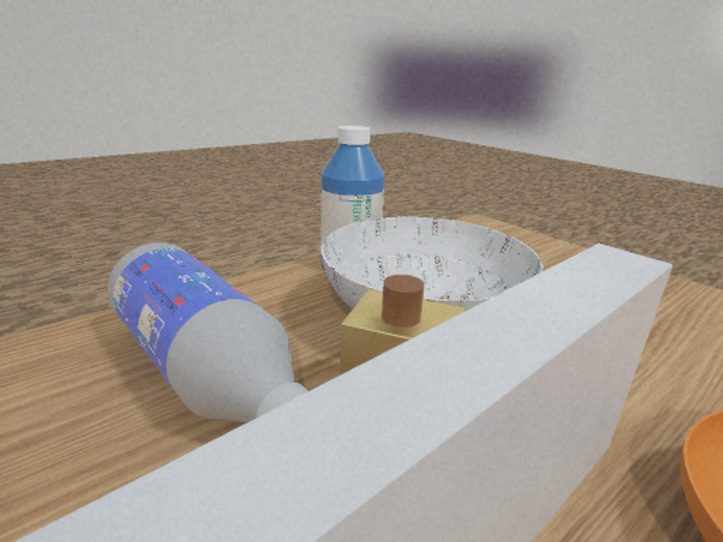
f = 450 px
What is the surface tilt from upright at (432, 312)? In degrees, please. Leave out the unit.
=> 90
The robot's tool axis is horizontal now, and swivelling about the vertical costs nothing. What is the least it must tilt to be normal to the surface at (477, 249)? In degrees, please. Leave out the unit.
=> 26
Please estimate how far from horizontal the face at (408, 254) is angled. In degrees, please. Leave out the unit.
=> 50
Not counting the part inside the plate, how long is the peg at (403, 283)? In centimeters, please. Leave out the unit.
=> 2.1
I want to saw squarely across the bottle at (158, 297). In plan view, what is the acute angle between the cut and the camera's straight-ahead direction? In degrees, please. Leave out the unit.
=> 48
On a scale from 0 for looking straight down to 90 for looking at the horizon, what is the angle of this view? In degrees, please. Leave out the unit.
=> 66
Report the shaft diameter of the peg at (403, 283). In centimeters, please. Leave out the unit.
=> 2.2
